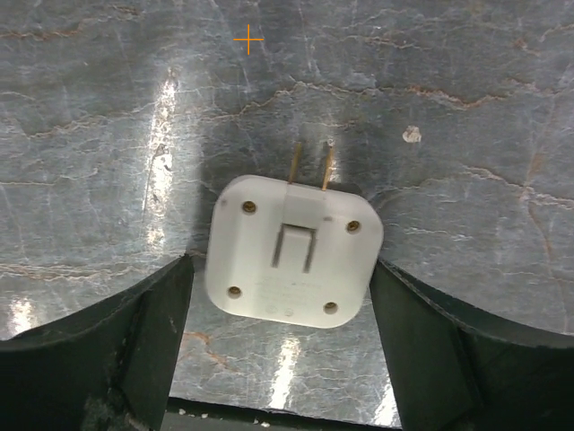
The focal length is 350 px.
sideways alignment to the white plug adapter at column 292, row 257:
right by 0.5 cm
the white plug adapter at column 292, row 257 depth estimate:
13.5 cm
